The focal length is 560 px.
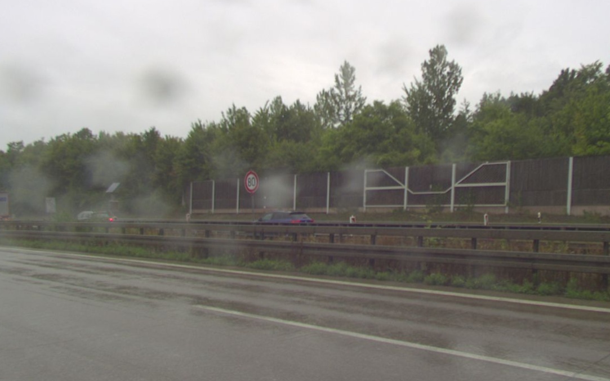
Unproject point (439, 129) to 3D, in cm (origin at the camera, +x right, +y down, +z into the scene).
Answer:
(1432, -626, 5942)

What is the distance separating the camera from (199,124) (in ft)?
213

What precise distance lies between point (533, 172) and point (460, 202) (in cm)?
546

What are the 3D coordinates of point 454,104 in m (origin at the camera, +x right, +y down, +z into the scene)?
(16.93, -9.40, 62.99)

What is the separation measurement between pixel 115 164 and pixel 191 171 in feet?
51.7

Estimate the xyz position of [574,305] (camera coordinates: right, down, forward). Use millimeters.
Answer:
(4188, 1745, 8517)

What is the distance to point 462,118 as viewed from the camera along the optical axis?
6274cm

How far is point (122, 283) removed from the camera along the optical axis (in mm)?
12176

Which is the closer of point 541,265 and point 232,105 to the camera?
point 541,265

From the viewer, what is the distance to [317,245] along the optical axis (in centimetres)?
1409

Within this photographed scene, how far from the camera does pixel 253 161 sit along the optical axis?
5550cm

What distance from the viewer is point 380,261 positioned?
13308 millimetres

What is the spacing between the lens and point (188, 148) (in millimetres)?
63883

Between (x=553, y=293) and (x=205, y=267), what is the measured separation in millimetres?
10085

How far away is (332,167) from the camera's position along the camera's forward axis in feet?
158

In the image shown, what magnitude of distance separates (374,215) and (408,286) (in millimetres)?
31776

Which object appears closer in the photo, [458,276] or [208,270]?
[458,276]

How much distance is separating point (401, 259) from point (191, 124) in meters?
55.8

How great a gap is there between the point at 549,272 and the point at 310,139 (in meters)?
61.4

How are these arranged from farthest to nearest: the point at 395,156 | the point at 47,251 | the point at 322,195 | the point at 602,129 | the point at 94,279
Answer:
the point at 322,195 > the point at 395,156 > the point at 602,129 > the point at 47,251 > the point at 94,279

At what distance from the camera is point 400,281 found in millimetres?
11763

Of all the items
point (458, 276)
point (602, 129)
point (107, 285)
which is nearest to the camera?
point (458, 276)

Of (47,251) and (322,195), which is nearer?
(47,251)
